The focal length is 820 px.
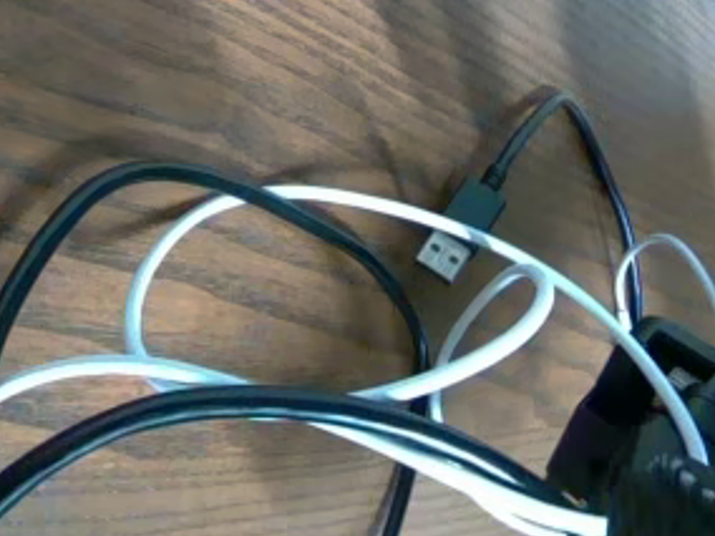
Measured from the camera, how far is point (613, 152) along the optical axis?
327 mm

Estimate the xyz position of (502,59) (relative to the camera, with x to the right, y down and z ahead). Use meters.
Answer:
(0.046, -0.067, 0.263)

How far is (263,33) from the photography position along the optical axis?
186 millimetres

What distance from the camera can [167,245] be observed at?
0.168 m

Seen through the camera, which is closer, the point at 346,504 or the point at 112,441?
the point at 112,441

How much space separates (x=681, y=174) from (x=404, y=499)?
224 millimetres

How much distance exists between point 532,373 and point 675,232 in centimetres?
13.5

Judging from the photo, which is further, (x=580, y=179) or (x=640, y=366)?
(x=580, y=179)

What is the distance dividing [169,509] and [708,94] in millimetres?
337

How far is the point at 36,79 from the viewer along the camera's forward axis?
14.5cm

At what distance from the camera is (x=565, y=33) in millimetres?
292

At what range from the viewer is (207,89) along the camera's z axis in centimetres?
17.5

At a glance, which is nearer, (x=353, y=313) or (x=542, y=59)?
(x=353, y=313)

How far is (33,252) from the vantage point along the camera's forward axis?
5.68 inches

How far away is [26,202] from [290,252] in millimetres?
69

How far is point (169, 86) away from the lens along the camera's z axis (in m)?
0.167

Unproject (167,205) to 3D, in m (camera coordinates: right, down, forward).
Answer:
(-0.040, -0.013, 0.169)

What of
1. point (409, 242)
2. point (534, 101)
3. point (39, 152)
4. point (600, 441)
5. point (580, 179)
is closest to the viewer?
point (39, 152)

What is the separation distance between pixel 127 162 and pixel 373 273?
0.080 meters

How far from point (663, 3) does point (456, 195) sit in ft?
0.590

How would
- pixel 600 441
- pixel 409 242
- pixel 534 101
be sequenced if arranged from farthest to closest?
pixel 534 101
pixel 409 242
pixel 600 441

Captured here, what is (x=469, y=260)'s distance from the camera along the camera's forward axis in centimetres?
25.1

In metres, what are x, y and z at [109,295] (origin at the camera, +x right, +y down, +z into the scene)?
(-0.049, 0.005, 0.160)
